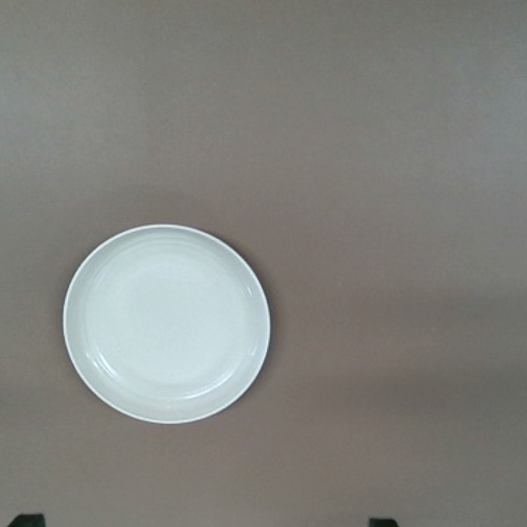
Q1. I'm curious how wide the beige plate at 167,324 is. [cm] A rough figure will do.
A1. 20 cm

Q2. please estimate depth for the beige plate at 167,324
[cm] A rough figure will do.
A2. 55 cm

